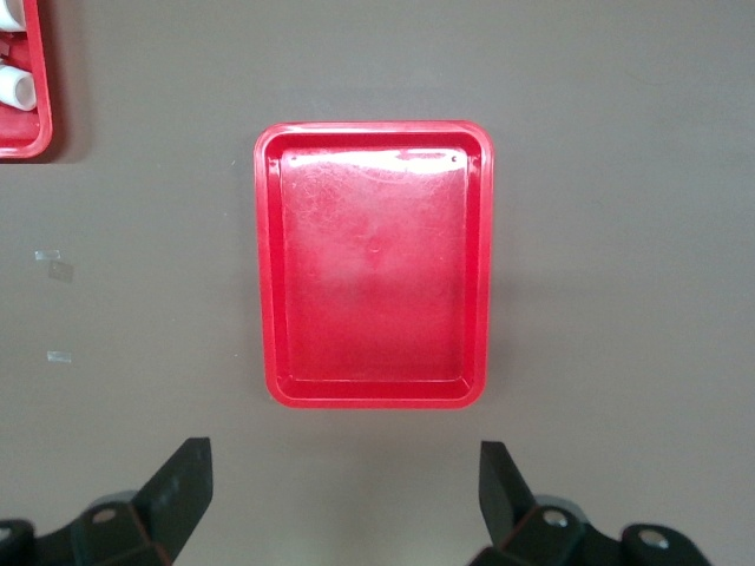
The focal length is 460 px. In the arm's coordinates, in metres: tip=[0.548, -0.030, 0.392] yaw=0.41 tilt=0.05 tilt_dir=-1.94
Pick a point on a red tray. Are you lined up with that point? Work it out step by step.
Red tray: pixel (375, 209)
Where the gripper would land: (379, 285)
Error right in the image ≈ -0.003 m
Error up in the image ≈ 0.091 m
Image right, in the arm's axes = (cos(yaw), sin(yaw)) = (cos(0.41), sin(0.41)) = (0.917, 0.399)
Image up, in the arm's axes = (-sin(yaw), cos(yaw)) = (-0.399, 0.917)
Move = error right × image right + error up × image up = -0.003 × (0.917, 0.399) + 0.091 × (-0.399, 0.917) = (-0.039, 0.082) m
Goal = tip + move = (0.548, -0.030) + (-0.039, 0.082) = (0.509, 0.052) m
Distance to move = √((-0.039)² + 0.082²) = 0.091 m
Lined up (within 0.02 m)? 0.091 ≥ 0.02, so no
